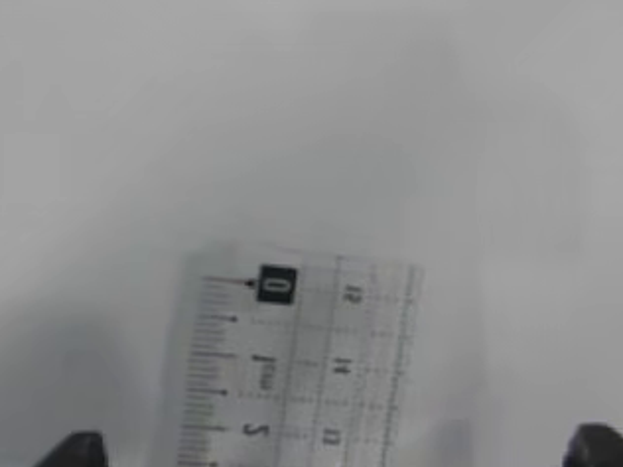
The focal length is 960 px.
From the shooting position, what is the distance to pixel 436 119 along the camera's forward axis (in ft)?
0.468

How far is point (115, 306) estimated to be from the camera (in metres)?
0.139

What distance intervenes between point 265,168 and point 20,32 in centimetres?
3.7

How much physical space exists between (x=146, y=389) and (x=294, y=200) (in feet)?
0.114

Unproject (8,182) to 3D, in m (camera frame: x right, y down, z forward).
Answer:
(-0.041, -0.007, 0.134)

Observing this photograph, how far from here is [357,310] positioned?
5.59 inches

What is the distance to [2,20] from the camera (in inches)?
5.18

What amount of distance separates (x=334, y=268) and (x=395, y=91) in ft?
0.090

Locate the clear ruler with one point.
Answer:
(302,412)

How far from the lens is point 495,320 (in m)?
0.148

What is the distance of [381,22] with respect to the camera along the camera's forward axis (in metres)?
0.140

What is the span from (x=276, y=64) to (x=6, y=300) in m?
0.050

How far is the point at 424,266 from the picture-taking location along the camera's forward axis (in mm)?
145

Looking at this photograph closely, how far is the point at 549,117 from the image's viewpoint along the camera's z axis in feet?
0.477

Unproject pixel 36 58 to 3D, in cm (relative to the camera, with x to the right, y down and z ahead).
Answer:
(-3.7, -2.4, 13.3)
